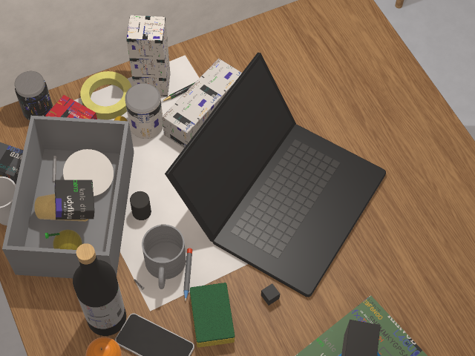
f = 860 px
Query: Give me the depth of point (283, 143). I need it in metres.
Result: 1.86 m
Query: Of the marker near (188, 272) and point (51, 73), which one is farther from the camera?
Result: point (51, 73)
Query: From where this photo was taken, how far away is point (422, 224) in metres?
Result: 1.78 m
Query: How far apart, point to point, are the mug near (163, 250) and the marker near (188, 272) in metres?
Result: 0.07 m
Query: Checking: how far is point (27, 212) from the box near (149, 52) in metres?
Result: 0.41 m
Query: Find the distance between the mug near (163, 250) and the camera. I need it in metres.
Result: 1.74 m
